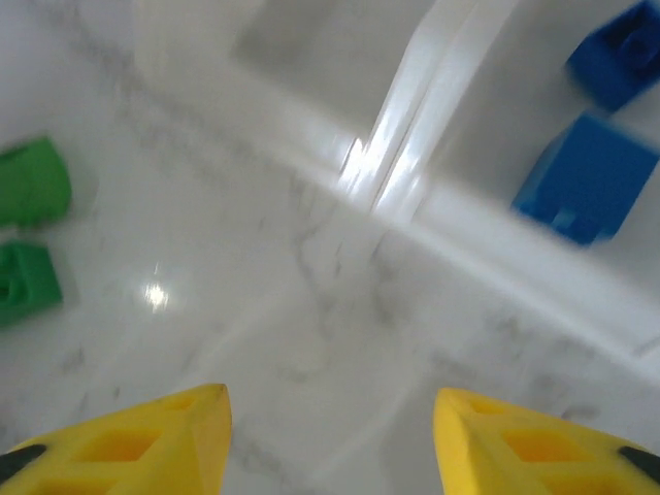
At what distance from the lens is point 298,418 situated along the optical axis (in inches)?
6.93

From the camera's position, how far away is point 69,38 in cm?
22.0

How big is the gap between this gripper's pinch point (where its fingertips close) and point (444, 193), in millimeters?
82

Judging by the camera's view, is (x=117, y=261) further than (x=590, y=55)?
Yes

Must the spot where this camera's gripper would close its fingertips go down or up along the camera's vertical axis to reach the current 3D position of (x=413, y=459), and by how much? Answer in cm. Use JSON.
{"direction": "down", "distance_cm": 5.1}

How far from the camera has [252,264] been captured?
0.19m

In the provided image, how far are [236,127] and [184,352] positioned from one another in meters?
0.10

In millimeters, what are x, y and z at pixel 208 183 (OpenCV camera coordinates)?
(-59, -33, 198)

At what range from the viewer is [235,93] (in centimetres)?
16.0

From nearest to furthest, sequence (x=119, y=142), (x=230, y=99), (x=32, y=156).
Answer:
(x=230, y=99) < (x=32, y=156) < (x=119, y=142)

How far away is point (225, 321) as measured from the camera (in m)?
0.19

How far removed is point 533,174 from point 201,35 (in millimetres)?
157

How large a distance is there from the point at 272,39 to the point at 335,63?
0.117 feet

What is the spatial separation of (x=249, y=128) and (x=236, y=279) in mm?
69

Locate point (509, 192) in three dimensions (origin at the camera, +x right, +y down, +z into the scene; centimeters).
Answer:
(8.1, -2.6, 18.1)

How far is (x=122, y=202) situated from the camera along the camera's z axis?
20.1 cm

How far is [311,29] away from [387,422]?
0.628 feet

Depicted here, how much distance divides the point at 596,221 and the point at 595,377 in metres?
0.07

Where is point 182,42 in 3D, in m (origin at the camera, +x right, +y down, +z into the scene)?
(-0.059, -0.083, 0.161)

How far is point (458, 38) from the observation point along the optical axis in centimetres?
11.2

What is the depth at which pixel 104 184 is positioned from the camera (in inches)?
8.01

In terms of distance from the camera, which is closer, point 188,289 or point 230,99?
point 230,99

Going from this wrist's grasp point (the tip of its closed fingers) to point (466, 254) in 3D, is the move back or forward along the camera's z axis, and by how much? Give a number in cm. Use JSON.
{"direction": "forward", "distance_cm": 5.3}

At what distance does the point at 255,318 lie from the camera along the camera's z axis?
185 mm

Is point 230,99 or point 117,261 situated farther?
point 117,261

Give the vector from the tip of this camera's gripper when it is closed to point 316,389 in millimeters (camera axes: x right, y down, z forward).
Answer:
(-7, 25, 84)

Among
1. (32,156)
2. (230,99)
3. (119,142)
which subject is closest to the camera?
(230,99)
